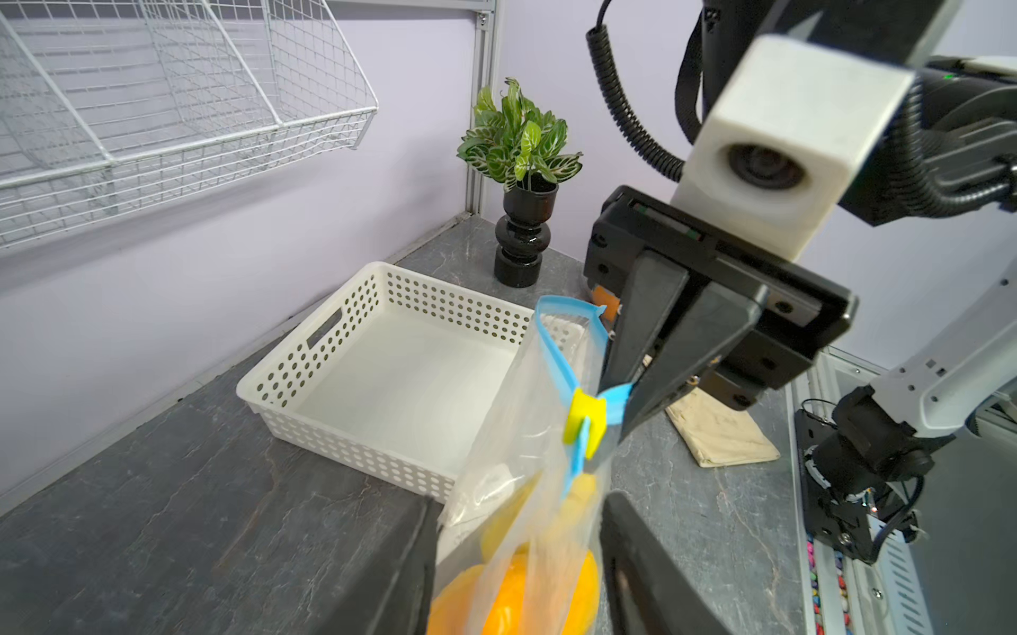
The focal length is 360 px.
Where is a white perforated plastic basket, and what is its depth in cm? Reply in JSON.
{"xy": [376, 387], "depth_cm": 47.9}
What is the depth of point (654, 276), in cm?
13.6
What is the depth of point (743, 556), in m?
0.40
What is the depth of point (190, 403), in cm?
43.1
